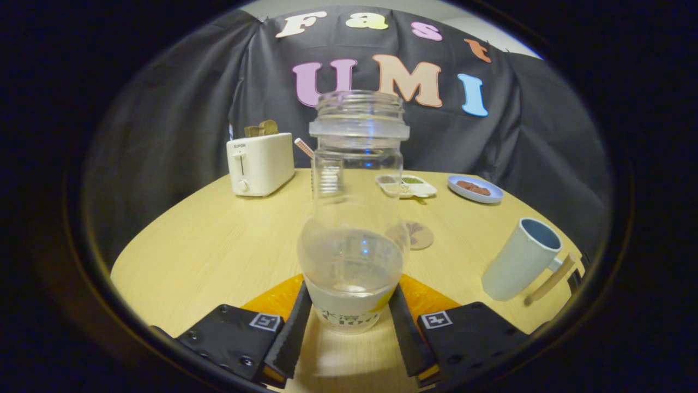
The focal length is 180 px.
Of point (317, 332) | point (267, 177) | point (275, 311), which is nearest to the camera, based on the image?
point (275, 311)

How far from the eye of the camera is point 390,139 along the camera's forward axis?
0.069 metres

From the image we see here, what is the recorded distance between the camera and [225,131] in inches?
24.65

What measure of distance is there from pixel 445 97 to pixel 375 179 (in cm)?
93.1

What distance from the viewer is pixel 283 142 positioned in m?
0.429

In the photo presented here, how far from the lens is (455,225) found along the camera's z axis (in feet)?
0.997

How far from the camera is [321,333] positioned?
0.411 ft

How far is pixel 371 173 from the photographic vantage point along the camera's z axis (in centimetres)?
7.1

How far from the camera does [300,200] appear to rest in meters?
0.391

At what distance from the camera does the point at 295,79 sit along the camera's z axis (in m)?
0.606

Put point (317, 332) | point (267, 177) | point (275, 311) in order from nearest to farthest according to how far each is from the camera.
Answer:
point (275, 311) < point (317, 332) < point (267, 177)

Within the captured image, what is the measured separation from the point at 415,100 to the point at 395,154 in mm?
827

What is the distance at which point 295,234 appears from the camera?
10.65 inches

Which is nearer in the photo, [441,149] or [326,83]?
[326,83]

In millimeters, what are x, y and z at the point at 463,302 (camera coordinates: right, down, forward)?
(128, 133, 148)

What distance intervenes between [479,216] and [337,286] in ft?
1.273

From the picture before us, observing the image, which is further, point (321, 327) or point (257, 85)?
point (257, 85)

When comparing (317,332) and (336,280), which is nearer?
(336,280)

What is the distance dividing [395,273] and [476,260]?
8.45 inches

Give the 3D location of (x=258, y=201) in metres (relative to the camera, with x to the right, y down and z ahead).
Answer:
(-0.224, -0.005, 0.378)

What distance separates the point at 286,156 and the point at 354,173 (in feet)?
1.492

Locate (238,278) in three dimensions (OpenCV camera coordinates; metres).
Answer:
(-0.145, 0.107, 0.169)

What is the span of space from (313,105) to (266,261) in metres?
0.753
